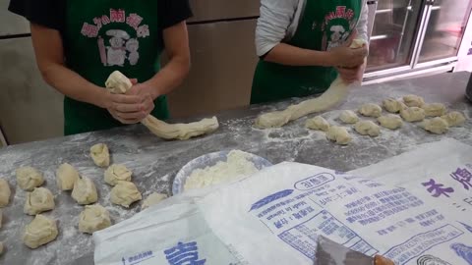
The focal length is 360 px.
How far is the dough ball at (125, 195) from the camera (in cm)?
85.7
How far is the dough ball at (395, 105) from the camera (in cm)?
131.9
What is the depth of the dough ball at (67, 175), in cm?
90.5
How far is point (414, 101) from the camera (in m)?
1.365
